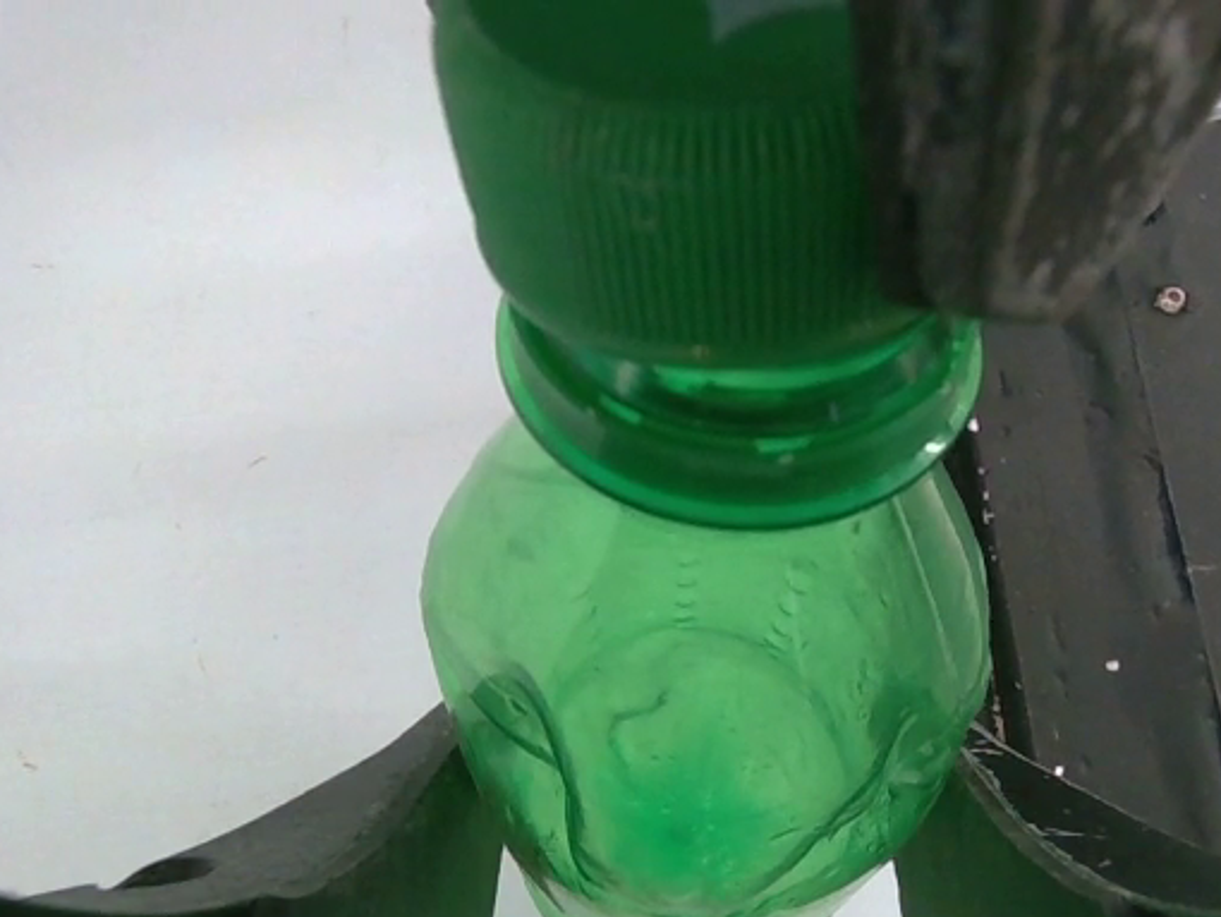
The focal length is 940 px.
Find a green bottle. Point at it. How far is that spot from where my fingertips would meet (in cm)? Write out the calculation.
Where the fingertips would meet: at (702, 693), depth ≈ 14.9 cm
Green bottle: at (709, 604), depth ≈ 8.4 cm
Ahead = object depth - fingertip depth = 8.4 - 14.9 = -6.5 cm
Right of the fingertips ≈ 0.1 cm
Down from the fingertips ≈ -1.6 cm
Total distance = sqrt(ahead^2 + right^2 + down^2) = sqrt((-6.5)^2 + 0.1^2 + (-1.6)^2) = 6.7 cm
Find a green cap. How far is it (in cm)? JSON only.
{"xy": [661, 149], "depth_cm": 4.8}
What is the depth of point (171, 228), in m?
0.34
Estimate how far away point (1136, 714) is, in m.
0.29
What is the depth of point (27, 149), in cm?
34.7
